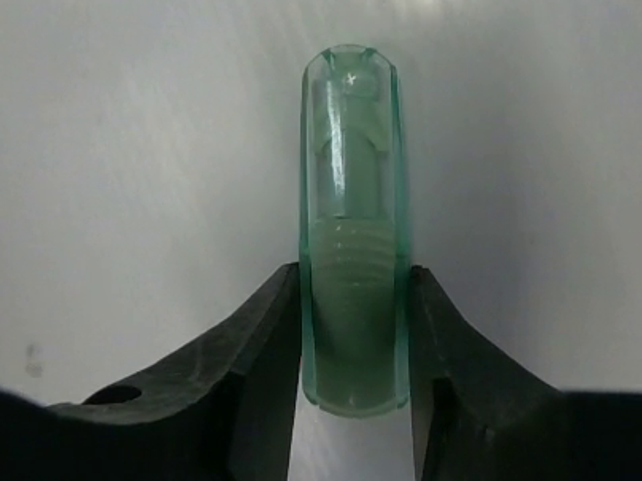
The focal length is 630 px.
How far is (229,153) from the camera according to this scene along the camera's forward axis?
0.481 feet

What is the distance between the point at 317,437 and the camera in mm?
165

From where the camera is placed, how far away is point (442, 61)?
0.438 ft

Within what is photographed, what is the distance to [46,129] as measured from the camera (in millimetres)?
151

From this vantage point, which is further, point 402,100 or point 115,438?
point 402,100

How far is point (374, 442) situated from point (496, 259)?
0.189ft

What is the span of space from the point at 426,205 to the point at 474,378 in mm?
67

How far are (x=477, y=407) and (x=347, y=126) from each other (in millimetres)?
76

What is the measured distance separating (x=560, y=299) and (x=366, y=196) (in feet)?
0.178

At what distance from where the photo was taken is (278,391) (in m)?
0.105

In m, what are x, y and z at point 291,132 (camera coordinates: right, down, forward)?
(-0.007, -0.025, 0.143)

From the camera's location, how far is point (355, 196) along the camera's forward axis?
13.2 cm

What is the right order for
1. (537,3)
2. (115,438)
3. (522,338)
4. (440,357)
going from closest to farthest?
(115,438), (440,357), (537,3), (522,338)

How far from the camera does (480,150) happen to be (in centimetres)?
13.8

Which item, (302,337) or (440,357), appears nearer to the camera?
(440,357)

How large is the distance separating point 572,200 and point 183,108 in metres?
0.092

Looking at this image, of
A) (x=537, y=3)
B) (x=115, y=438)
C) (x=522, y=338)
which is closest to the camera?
(x=115, y=438)

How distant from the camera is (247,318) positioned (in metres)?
0.109

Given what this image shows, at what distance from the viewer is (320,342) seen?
0.138m

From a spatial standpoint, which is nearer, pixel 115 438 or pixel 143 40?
pixel 115 438

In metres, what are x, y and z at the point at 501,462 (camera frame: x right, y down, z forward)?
(0.013, 0.016, 0.045)

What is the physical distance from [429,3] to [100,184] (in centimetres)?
8.8

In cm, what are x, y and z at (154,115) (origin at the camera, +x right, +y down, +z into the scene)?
(-3.8, -2.9, 14.6)
